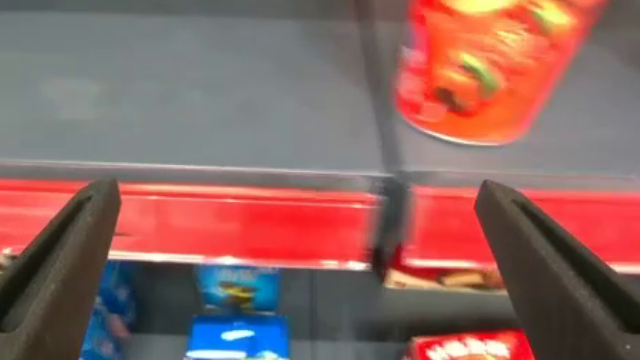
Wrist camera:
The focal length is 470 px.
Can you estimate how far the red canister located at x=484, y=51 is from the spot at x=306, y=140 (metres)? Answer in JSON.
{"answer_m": 0.087}
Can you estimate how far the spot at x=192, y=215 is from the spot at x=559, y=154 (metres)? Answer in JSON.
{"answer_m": 0.179}
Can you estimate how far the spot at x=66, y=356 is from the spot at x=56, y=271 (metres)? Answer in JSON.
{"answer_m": 0.017}
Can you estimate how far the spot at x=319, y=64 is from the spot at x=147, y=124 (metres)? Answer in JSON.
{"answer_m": 0.102}
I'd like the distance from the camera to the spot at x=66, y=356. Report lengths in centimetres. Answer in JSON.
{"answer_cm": 8.2}
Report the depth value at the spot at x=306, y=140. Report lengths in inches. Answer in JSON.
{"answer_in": 9.0}
